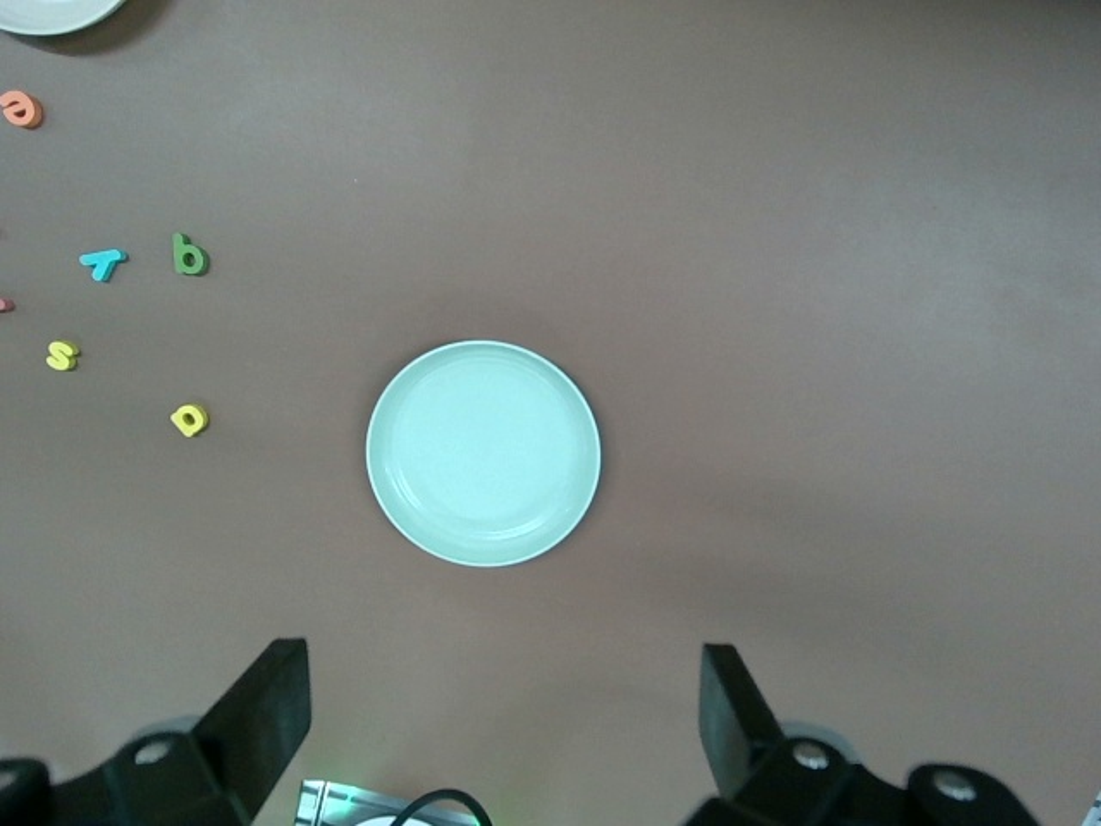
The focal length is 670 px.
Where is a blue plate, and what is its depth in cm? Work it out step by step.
Position in the image: (484, 439)
Edge pixels: (367, 453), (599, 453)
Size in the image = 599 - 367 = 232 px
Actual size ≈ 19.8 cm
Depth = focal length × actual size / size in the image = 670 × 19.8 / 232 = 57.2 cm
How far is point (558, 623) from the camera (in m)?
0.622
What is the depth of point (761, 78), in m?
0.518
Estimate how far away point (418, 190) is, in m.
0.540
